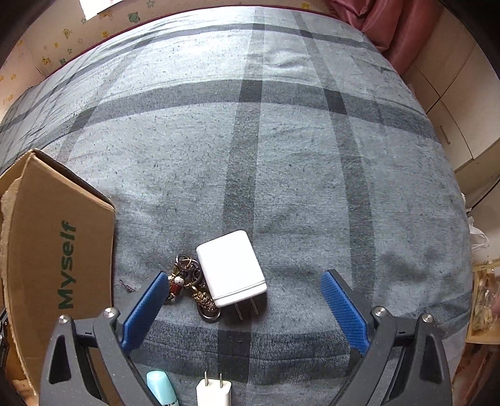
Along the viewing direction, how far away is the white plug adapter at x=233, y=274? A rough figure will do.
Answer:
It's about 5 inches away.
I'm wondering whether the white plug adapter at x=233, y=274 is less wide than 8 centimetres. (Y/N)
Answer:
Y
